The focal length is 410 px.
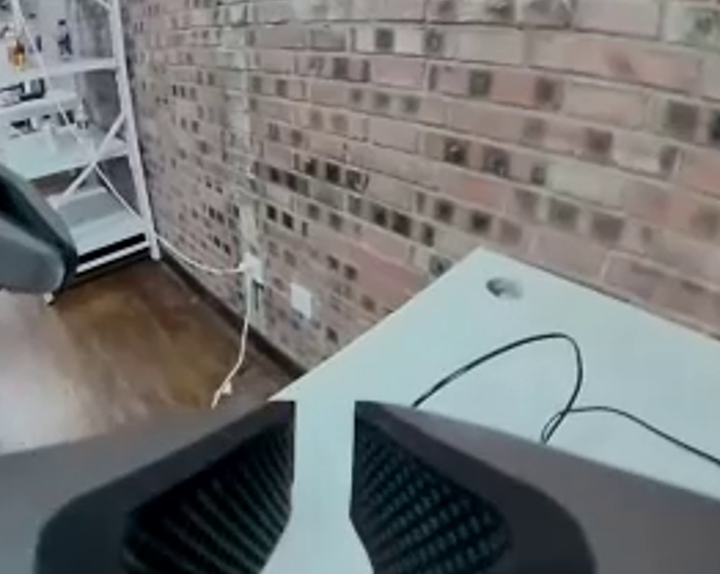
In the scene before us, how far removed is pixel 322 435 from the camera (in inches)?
16.50

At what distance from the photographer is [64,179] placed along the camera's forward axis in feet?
7.801

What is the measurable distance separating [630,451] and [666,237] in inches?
11.97

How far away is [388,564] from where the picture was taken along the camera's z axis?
0.339 ft

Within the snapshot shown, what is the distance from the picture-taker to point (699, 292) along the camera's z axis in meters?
0.517

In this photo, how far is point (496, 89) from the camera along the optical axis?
584 mm

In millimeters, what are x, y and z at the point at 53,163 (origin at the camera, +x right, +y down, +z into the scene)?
(-1300, -473, 1435)

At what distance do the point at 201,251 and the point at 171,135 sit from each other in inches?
18.84

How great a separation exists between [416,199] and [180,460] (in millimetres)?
750

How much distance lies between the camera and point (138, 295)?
1.767m

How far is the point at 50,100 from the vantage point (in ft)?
7.022

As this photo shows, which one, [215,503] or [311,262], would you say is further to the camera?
[311,262]

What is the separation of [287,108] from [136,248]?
1.400 metres

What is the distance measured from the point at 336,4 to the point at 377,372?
685mm

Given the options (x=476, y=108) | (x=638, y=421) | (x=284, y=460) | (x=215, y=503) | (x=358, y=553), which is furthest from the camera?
(x=476, y=108)

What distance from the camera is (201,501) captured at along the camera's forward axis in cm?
7.9

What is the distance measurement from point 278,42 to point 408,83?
0.379m

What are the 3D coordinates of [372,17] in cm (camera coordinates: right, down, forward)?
(3.0, -49.1, 65.8)

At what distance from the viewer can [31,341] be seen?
4.793 feet

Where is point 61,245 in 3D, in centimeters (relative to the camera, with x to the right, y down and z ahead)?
(-15.0, -1.5, 18.0)

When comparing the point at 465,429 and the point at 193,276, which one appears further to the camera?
the point at 193,276

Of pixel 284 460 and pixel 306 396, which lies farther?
pixel 306 396

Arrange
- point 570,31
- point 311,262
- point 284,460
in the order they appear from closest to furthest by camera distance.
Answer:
1. point 284,460
2. point 570,31
3. point 311,262
